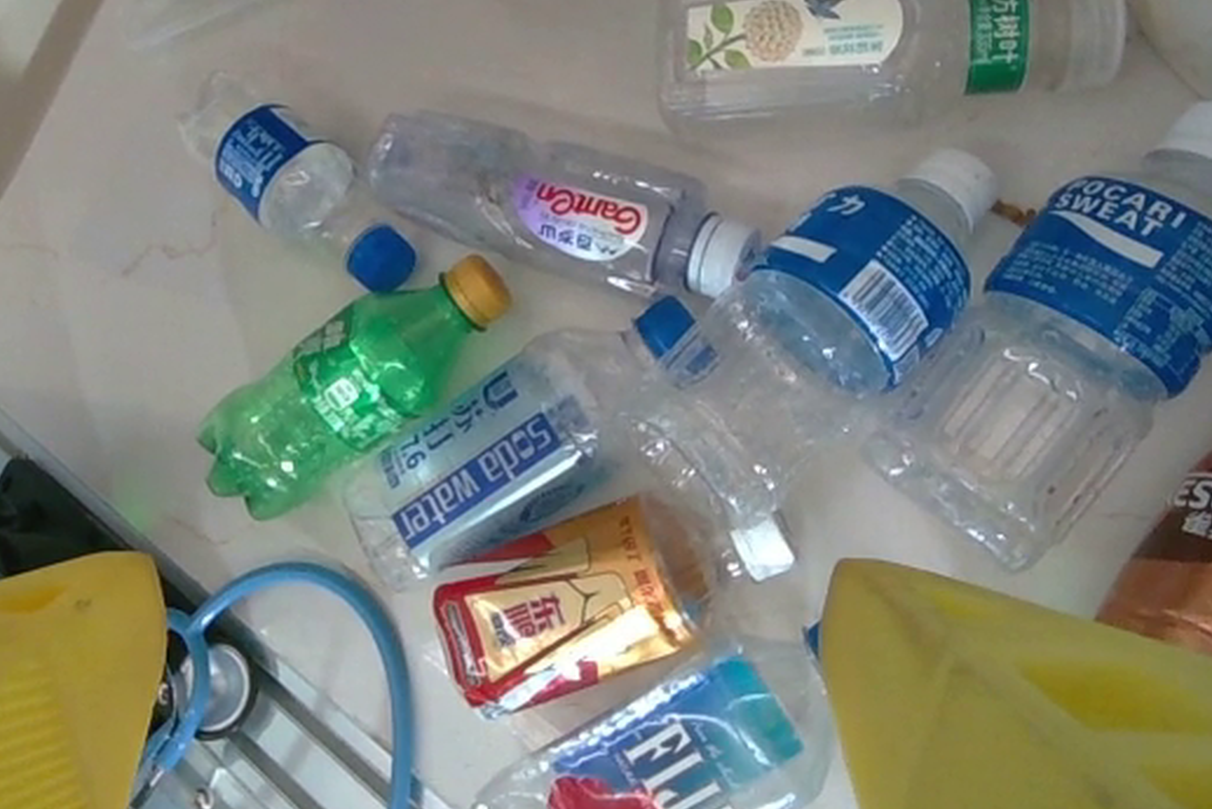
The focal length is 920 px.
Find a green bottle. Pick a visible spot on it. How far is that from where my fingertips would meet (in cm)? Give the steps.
Where the fingertips would meet: pixel (494, 601), depth ≈ 9.4 cm
Green bottle: pixel (373, 366), depth ≈ 39.3 cm
Ahead = object depth - fingertip depth = 39.3 - 9.4 = 29.9 cm
Right of the fingertips ≈ -4.7 cm
Down from the fingertips ≈ 0.7 cm
Distance = √(ahead² + right² + down²) = √(29.9² + (-4.7)² + 0.7²) = 30.3 cm
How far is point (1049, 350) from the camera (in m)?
0.279
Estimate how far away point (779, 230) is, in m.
0.386
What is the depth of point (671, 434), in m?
0.308
